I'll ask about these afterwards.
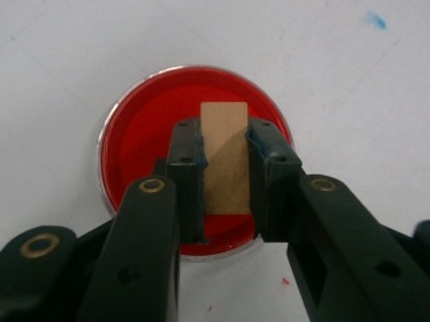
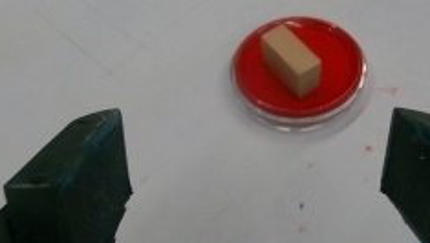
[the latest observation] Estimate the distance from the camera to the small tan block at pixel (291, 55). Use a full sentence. From the lens, the small tan block at pixel (291, 55) is about 21.2 cm away.
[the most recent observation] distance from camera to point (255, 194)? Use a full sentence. By my estimate, point (255, 194) is 21.1 cm from the camera.
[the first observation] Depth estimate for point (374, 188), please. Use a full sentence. Seen from the camera, point (374, 188) lies at a depth of 13.7 cm.
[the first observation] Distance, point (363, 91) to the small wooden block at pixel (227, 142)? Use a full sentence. Measured point to point, point (363, 91) and the small wooden block at pixel (227, 142) are 8.8 cm apart.
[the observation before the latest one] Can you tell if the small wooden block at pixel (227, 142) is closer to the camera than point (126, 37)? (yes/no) Yes.
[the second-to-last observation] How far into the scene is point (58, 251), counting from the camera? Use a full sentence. Looking through the camera, point (58, 251) is about 5.8 cm away.
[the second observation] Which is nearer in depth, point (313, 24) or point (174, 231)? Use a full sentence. Looking at point (313, 24) and point (174, 231), what sits nearer the lens is point (174, 231).
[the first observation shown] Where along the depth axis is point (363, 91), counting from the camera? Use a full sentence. The estimated depth of point (363, 91) from the camera is 14.5 cm.
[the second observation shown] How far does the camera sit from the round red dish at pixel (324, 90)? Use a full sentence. The distance between the lens and the round red dish at pixel (324, 90) is 22.5 cm.
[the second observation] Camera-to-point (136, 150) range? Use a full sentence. Point (136, 150) has a depth from the camera of 23.8 cm.
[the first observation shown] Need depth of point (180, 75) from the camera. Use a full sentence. In camera coordinates, point (180, 75) has a depth of 11.9 cm.
